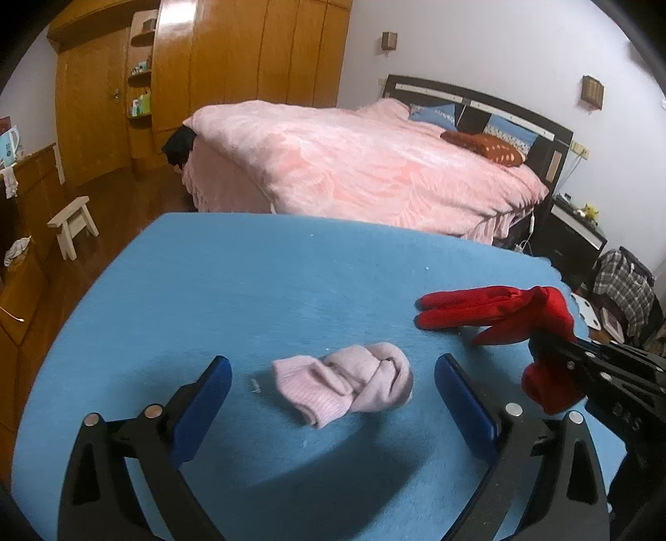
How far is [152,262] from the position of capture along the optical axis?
0.676 ft

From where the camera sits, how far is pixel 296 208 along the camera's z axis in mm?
360

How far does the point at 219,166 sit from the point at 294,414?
81.4 centimetres

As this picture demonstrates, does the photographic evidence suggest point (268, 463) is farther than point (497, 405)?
Yes

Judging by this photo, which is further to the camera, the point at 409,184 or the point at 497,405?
the point at 409,184

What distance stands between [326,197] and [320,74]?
3155mm

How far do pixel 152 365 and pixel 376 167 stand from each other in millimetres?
468

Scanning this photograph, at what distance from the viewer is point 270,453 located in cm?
11.0

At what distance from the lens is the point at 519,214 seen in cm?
103.0

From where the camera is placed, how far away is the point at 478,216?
61.2 cm

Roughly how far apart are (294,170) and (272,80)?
9.094 feet

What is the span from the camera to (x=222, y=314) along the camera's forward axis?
17.5cm

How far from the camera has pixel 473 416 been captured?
70mm

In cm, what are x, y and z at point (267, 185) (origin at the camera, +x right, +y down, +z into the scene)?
(-11.5, -17.5, 42.0)

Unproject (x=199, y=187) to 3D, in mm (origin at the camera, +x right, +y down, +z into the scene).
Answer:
(-601, -433, 976)

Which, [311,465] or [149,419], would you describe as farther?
[311,465]

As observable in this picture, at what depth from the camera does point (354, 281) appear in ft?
0.718

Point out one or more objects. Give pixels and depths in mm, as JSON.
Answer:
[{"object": "blue cloth", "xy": [249, 291], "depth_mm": 196}]
